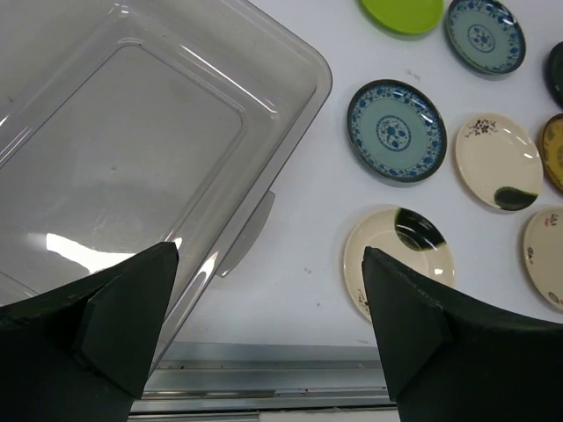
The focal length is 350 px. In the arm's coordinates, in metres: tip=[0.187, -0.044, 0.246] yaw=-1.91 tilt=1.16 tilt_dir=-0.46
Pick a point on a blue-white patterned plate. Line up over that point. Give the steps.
Blue-white patterned plate: at (396, 125)
Spot straight below the gripper: (219, 284)
Offset right in the picture ~ 0.230 m
Offset up in the picture ~ 0.221 m
Picture right, in the arm's axes = (cos(yaw), sin(yaw)) = (cos(-1.91), sin(-1.91)) = (-0.333, -0.943)
Picture up, in the arm's axes = (-sin(yaw), cos(yaw)) = (0.943, -0.333)
Move = offset right * picture right + offset up * picture up = 0.230 * (-0.333, -0.943) + 0.221 * (0.943, -0.333) = (0.132, -0.290) m
Goal = tip + move = (0.187, -0.044) + (0.132, -0.290) = (0.319, -0.334) m
Length of the move = sqrt(0.132**2 + (-0.290)**2) = 0.319 m
Lined up to begin with (within 0.02 m)? 0.319 >= 0.02, so no
